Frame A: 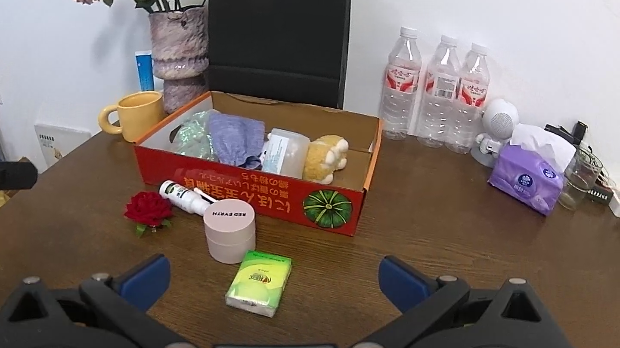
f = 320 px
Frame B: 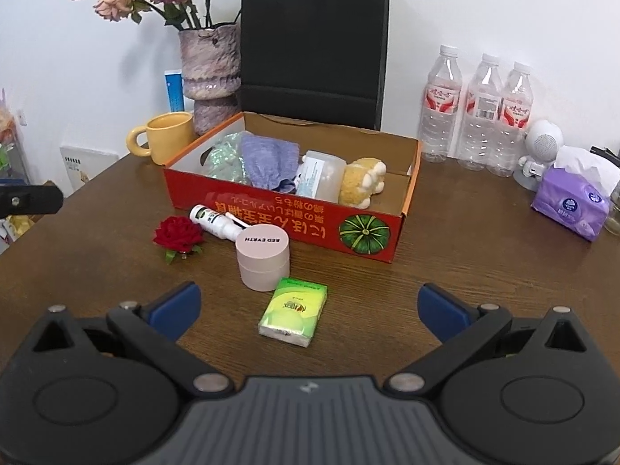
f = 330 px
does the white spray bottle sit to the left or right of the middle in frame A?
left
